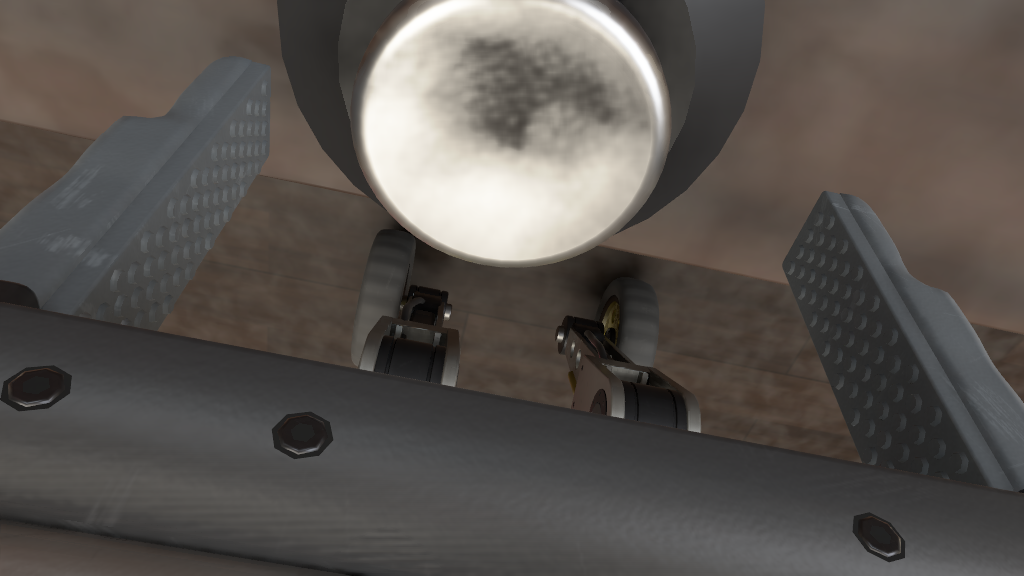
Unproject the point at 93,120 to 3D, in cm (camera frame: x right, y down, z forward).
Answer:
(-12.7, -5.1, 22.3)

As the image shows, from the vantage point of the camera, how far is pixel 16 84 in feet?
0.712

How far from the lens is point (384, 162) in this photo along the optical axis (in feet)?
0.457

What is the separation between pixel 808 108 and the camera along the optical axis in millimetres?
211

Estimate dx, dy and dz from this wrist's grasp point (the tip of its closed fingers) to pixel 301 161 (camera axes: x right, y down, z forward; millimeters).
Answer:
(-72, -16, 78)

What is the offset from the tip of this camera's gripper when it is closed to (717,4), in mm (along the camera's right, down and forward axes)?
(36, -36, 4)

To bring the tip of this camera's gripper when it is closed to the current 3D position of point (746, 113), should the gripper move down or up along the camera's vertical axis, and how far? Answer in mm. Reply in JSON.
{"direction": "up", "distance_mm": 27}

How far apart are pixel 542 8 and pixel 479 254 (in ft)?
0.167

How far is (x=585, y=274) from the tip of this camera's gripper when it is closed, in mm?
1031

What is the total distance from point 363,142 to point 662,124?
5.5cm

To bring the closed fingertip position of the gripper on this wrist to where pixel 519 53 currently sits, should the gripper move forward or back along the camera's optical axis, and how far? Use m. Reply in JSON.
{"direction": "back", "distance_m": 0.026}

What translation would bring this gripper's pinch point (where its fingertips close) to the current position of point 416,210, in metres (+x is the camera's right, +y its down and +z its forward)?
(-0.026, 0.008, -0.005)

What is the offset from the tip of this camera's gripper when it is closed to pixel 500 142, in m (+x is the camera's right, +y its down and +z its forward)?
(-0.009, -0.003, -0.015)

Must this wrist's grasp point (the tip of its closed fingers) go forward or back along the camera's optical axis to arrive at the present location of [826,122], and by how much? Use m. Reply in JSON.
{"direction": "forward", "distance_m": 0.062}

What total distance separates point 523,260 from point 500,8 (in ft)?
0.167

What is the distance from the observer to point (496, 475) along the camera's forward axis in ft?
0.200

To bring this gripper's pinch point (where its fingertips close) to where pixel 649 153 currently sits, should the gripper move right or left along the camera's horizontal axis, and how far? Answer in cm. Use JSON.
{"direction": "right", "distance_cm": 1.8}

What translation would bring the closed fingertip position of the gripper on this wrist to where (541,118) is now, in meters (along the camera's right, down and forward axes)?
(-0.002, -0.007, -0.018)

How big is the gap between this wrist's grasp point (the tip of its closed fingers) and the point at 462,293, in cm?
106.5

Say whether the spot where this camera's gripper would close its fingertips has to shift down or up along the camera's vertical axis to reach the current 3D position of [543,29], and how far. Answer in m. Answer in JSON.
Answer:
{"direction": "up", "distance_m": 0.019}
